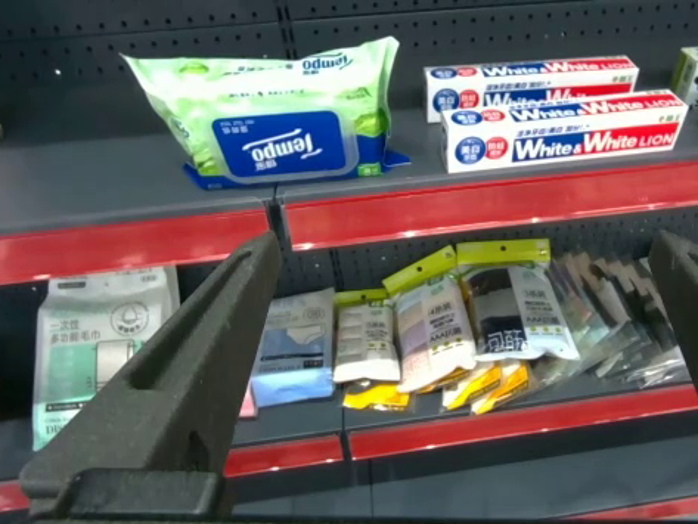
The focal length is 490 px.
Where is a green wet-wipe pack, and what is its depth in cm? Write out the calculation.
Location: (276, 120)
Endpoints: (167, 122), (387, 106)
Span in the image = sqrt((387 - 167)^2 + (122 - 106)^2) = 221 px
Actual span: about 16.4 cm
Distance = focal length * actual span / span in the image = 490 * 16.4 / 221 = 36.4 cm
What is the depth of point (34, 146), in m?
0.48
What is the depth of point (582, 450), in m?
1.03
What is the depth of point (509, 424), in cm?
70.2
